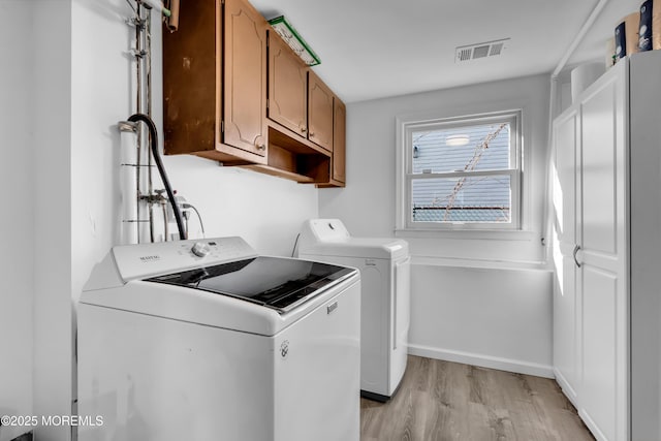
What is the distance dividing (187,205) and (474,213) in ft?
7.67

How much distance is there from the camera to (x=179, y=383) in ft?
2.63

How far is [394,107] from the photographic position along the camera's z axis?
9.36 ft

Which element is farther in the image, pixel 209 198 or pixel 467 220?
pixel 467 220

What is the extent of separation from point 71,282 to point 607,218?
2.35m

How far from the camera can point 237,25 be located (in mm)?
1417

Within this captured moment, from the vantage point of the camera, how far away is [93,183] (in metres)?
1.12

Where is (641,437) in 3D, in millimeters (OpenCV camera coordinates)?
(1385, 964, 1327)

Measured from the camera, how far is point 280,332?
0.73 metres

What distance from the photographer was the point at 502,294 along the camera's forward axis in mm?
2361

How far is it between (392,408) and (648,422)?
1212 millimetres

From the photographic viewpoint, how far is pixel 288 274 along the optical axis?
3.78 ft

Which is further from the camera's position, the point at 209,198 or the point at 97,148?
the point at 209,198

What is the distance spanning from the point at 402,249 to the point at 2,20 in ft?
7.17

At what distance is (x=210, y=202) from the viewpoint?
66.6 inches

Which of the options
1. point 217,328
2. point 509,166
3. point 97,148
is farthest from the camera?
point 509,166

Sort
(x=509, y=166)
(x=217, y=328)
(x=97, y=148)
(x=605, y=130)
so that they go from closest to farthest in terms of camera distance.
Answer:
(x=217, y=328) < (x=97, y=148) < (x=605, y=130) < (x=509, y=166)

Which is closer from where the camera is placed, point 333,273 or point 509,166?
point 333,273

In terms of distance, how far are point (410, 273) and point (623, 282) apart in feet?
4.60

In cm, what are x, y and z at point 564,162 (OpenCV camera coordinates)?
(157, -39, 201)

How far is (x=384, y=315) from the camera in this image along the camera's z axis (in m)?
1.95

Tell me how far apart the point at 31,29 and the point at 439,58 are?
2.20 metres

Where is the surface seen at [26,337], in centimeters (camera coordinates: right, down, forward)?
(-114, 44, 112)
